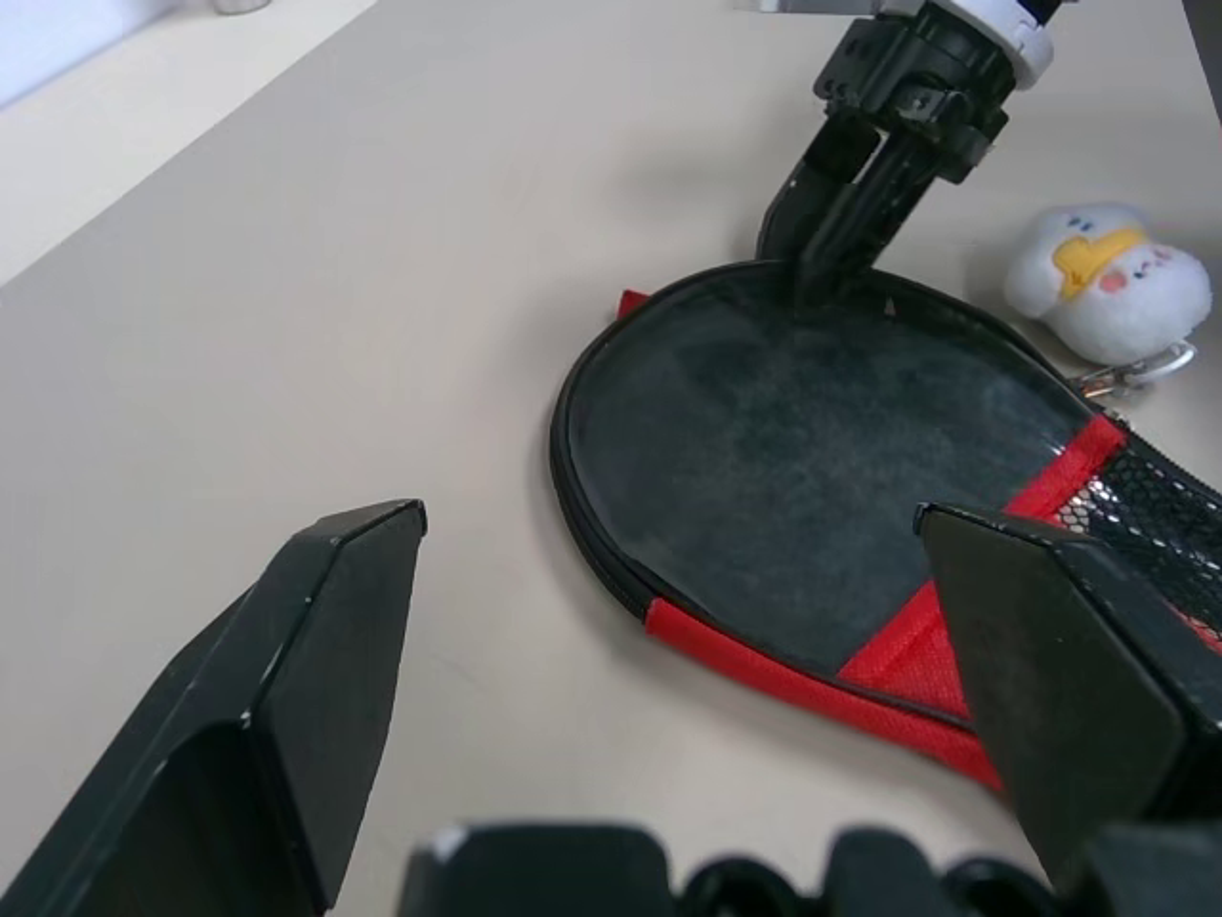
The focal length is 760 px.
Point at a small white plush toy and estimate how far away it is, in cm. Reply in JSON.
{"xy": [1117, 295], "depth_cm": 26.0}
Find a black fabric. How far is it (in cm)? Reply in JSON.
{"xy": [757, 447], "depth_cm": 26.2}
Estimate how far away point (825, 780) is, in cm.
19.8
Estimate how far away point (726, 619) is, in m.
0.221
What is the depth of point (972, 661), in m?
0.089
